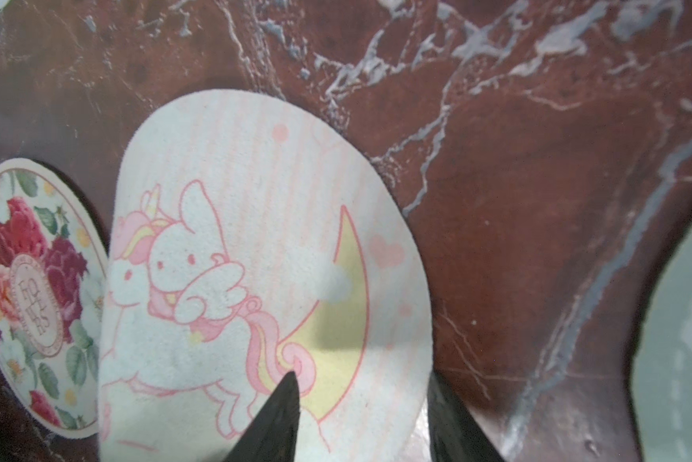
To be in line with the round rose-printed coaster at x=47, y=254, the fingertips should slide 0.201 metres left.
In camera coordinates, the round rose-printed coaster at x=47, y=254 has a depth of 0.170 metres.
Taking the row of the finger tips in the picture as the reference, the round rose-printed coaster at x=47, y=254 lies above it.
